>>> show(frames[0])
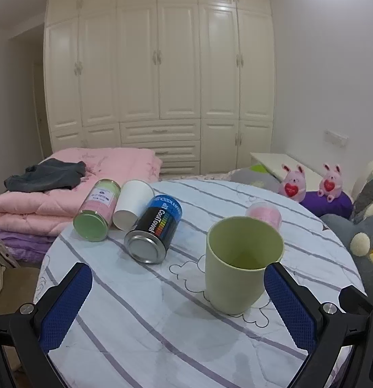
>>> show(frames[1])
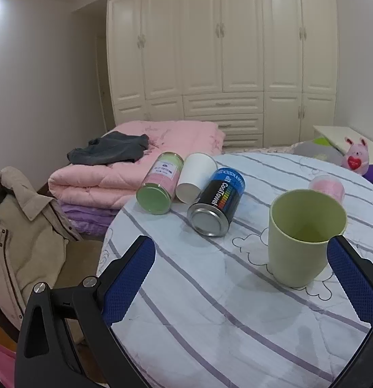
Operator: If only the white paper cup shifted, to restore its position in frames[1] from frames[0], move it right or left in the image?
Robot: right
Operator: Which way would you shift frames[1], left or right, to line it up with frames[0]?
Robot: left
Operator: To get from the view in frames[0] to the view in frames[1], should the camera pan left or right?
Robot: left
